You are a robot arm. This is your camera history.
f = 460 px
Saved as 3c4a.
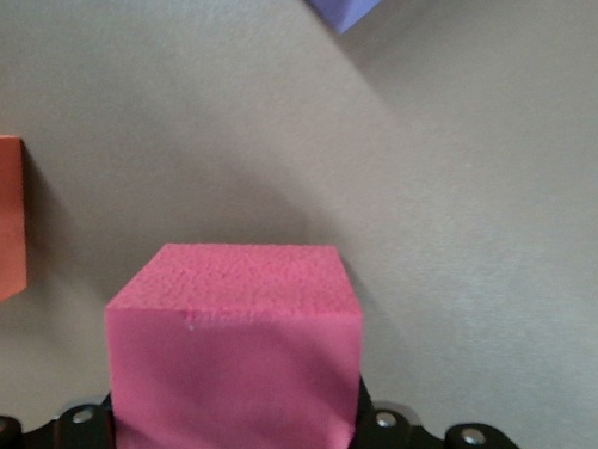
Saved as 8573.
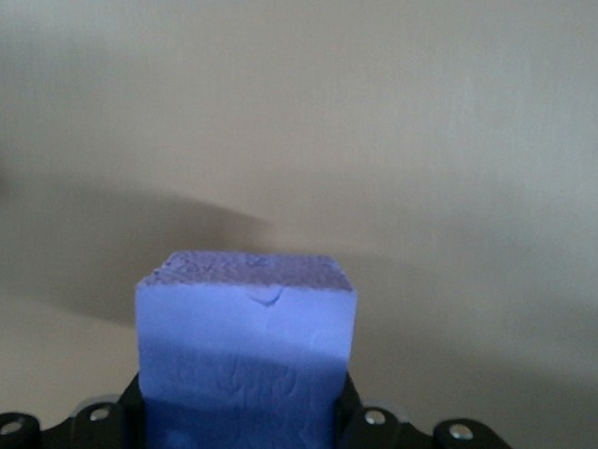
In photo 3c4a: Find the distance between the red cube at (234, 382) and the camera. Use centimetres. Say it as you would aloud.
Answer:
Eleven centimetres
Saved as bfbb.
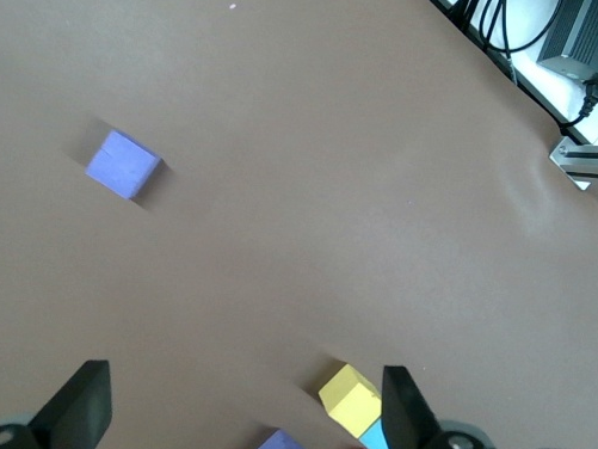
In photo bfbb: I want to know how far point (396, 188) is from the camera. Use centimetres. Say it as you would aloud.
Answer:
Sixty-six centimetres
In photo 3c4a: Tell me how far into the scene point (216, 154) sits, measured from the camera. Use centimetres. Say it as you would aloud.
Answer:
Seventeen centimetres
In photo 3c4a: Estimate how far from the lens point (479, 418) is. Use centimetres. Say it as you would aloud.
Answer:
Nineteen centimetres
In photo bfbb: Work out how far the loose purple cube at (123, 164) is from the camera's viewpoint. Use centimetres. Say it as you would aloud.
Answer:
Fifty-four centimetres
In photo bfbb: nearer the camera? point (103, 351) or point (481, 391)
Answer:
Point (103, 351)
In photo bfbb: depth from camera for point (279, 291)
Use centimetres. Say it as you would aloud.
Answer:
Sixty-six centimetres
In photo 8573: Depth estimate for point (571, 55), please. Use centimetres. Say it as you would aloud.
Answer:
Twenty-two centimetres
